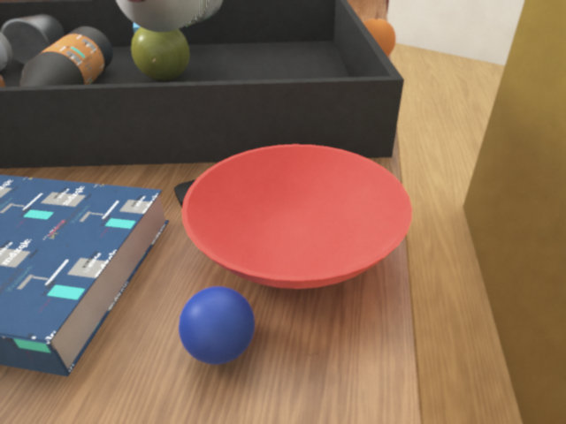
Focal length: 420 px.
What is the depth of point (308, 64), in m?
0.608
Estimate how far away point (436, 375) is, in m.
0.897
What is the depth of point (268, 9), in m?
0.674
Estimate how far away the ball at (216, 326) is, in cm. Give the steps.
Real size ≈ 3.8 cm
Edges: (216, 286), (216, 364)
Size in pixels = 364 - 286 = 78 px
Depth = focal length · real size / size in pixels = 420 · 3.8 / 78 = 20.5 cm
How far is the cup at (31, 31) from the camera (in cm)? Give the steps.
Real size ≈ 7.5 cm
Edges: (11, 46), (52, 17)
Size in pixels = √((52 - 11)² + (46 - 17)²) = 50 px
Depth = focal length · real size / size in pixels = 420 · 7.5 / 50 = 63.0 cm
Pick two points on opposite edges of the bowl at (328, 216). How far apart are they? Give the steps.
Real size ≈ 14.3 cm
Edges: (182, 216), (410, 216)
Size in pixels = 410 - 182 = 228 px
